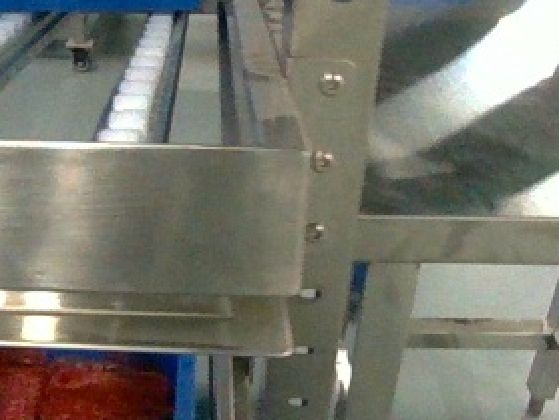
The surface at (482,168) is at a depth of 61.3 cm.
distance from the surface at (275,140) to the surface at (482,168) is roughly 32.0 cm
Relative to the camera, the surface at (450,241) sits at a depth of 55.3 cm.
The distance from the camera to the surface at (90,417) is 87.1 cm.
